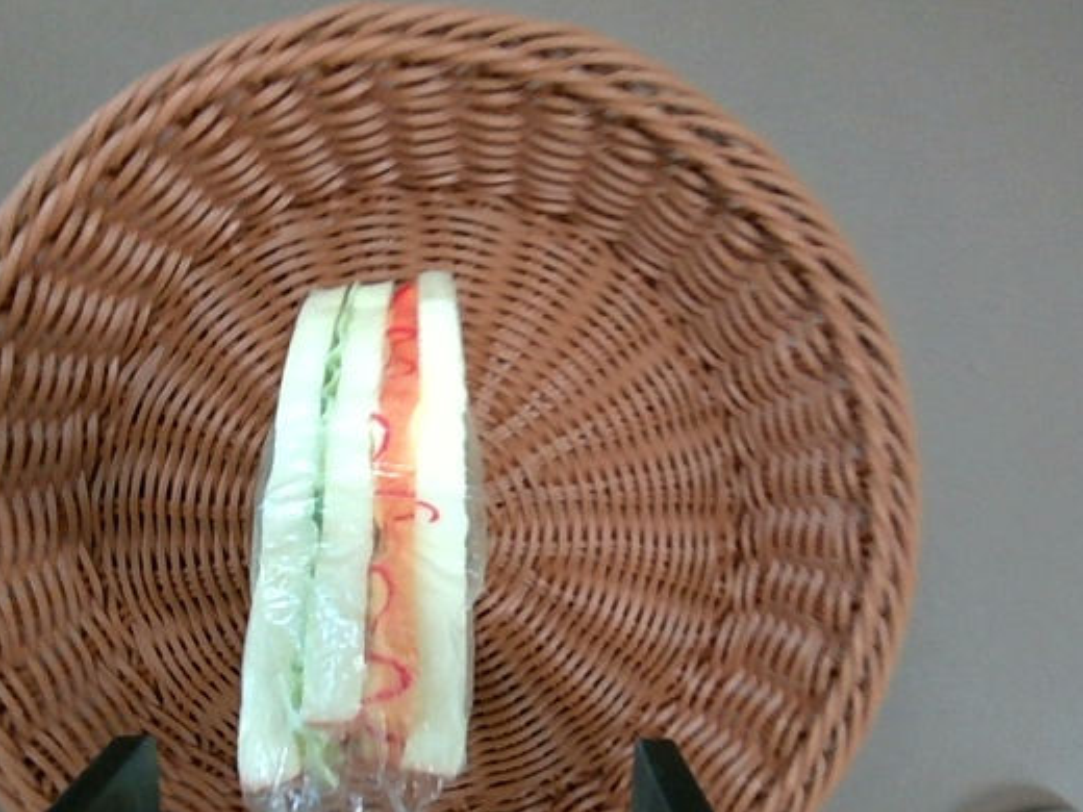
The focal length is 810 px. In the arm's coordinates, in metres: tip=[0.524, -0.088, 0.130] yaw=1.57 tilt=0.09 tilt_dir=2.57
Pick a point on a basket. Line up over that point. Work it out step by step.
Basket: at (727, 398)
Where the gripper would land: (402, 746)
Offset right in the image: about 0.108 m
Offset up in the image: about 0.073 m
Image right, in the arm's axes = (cos(yaw), sin(yaw)) = (cos(1.57), sin(1.57)) = (0.001, 1.000)
Image up, in the arm's axes = (-sin(yaw), cos(yaw)) = (-1.000, 0.001)
Move = offset right * image right + offset up * image up = 0.108 * (0.001, 1.000) + 0.073 * (-1.000, 0.001) = (-0.073, 0.108) m
Goal = tip + move = (0.524, -0.088) + (-0.073, 0.108) = (0.451, 0.020) m
Length of the move = sqrt((-0.073)^2 + 0.108^2) = 0.130 m
Lined up already (within 0.02 m)? 0.130 >= 0.02, so no
